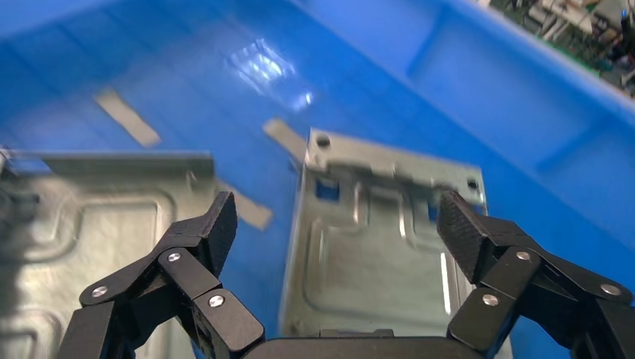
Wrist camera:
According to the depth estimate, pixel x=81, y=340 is 2.8 in from the camera.
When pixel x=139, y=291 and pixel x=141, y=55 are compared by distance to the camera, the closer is pixel x=139, y=291.
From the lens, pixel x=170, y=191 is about 7.6 in away.
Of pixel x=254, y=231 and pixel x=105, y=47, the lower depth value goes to pixel x=254, y=231.
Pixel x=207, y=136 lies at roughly 8.8 in from the camera.
